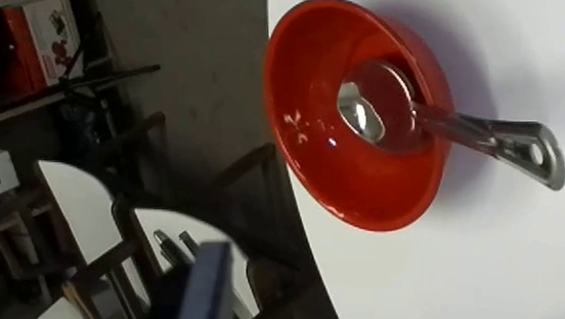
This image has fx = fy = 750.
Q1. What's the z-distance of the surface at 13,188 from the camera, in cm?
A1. The surface at 13,188 sits about 198.7 cm away.

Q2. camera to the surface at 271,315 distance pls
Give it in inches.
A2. 55.9 in.

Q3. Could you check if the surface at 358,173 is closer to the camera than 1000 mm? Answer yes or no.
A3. yes

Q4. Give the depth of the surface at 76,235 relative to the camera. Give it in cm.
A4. It's about 176.1 cm away.

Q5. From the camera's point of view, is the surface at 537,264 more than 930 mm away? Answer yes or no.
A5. no

